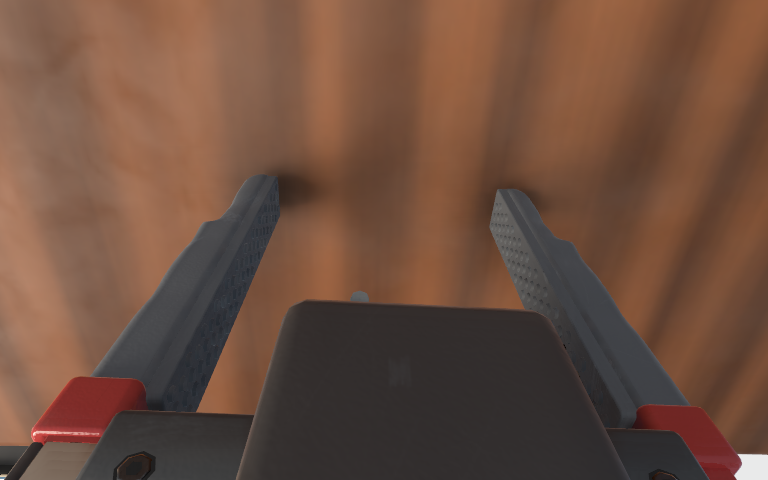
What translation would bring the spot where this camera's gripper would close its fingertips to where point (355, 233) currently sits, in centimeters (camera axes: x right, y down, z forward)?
(-1.3, 1.2, 1.3)

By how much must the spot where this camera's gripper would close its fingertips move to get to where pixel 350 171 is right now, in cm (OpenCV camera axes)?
(-1.4, -1.2, 0.0)

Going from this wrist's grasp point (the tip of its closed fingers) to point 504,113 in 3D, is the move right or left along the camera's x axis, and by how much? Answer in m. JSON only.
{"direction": "right", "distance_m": 0.042}

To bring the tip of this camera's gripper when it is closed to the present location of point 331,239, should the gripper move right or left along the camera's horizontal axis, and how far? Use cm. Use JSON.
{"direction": "left", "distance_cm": 2.3}

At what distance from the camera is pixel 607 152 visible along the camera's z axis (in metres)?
0.166

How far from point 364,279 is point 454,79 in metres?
0.089

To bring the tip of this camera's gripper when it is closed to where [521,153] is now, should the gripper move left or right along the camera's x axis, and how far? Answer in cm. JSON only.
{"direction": "right", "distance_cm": 5.0}

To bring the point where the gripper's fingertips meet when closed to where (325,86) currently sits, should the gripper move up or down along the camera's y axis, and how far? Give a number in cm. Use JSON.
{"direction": "up", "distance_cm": 3.9}

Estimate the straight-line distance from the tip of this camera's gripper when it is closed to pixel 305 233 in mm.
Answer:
37

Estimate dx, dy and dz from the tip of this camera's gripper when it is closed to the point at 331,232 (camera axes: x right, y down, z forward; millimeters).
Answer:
(-23, 11, 13)

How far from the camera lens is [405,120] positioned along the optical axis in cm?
15.9

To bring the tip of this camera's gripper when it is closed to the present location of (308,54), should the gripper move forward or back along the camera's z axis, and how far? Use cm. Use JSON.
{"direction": "back", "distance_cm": 2.0}

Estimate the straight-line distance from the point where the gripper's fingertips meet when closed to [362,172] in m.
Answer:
0.015

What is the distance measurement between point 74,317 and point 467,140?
0.620 feet

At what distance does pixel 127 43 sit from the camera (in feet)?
0.480

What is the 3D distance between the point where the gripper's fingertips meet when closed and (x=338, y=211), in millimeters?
21

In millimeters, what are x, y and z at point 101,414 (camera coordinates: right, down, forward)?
(-44, 27, 69)

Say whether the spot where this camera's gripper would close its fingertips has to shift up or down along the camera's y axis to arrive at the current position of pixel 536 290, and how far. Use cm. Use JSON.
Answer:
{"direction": "down", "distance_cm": 2.8}

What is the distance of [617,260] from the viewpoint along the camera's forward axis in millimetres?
188

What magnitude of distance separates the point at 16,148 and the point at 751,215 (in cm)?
28.5
